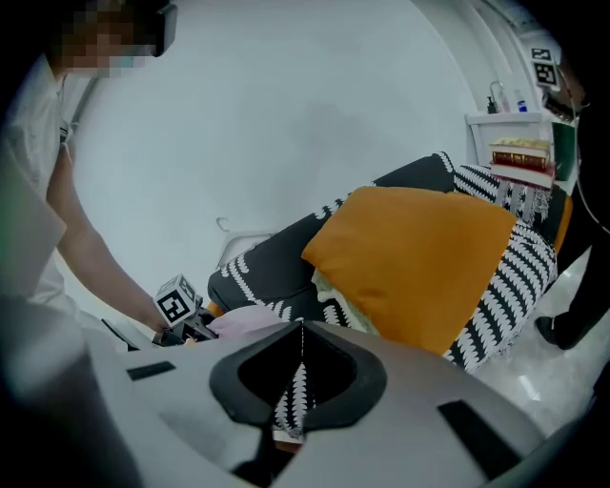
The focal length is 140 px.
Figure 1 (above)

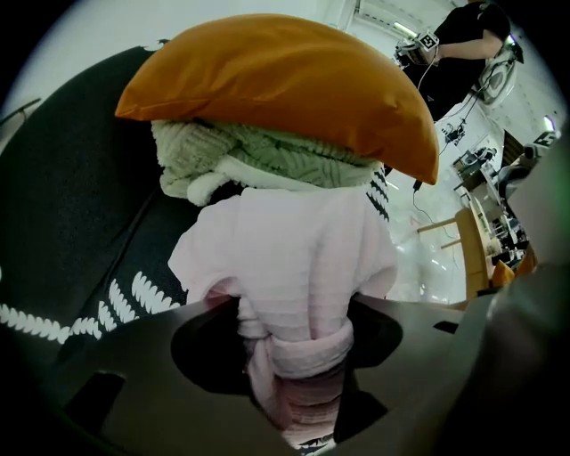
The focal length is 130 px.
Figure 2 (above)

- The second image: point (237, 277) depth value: 6.8 centimetres
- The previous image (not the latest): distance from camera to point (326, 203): 65.9 centimetres
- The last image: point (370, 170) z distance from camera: 24.9 centimetres
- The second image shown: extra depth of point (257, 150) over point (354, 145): 3.7 centimetres
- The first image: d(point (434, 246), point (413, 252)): 3.9 centimetres
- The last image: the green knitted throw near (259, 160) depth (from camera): 22.3 centimetres
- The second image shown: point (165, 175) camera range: 18.7 centimetres
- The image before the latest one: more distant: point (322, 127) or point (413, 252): point (322, 127)
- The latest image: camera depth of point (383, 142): 15.5 centimetres
